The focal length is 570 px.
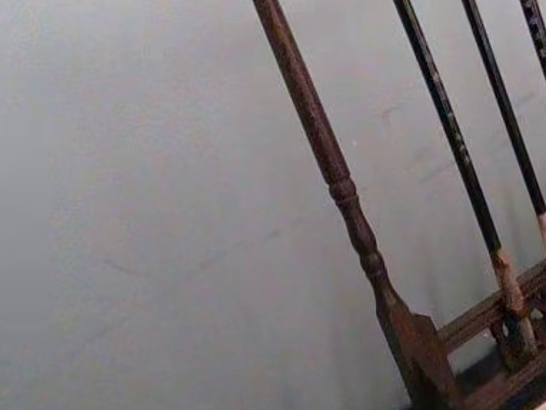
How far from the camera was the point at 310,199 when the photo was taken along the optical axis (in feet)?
1.25

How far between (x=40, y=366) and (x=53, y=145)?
0.13m

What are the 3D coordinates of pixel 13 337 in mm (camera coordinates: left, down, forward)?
(153, 79, 346)

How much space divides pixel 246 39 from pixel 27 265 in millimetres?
190

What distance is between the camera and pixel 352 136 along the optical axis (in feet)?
1.26

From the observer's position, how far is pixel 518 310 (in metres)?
0.28

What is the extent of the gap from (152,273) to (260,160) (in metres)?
0.10

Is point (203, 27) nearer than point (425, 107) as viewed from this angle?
Yes

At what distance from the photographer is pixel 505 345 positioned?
28.8 centimetres

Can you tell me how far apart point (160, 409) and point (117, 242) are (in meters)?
0.11

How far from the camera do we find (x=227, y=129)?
36.3 cm

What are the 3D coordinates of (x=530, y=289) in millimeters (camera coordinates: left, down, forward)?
(-138, 45, 288)

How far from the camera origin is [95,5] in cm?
33.7

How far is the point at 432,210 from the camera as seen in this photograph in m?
0.41

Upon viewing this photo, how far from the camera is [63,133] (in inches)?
13.36

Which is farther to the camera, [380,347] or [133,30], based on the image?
[380,347]

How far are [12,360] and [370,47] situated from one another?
30.0 cm

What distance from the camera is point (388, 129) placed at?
390mm

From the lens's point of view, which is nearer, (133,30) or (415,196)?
(133,30)

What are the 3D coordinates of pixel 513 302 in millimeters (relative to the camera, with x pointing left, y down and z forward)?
(-122, 49, 275)

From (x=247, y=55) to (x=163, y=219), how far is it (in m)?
0.12
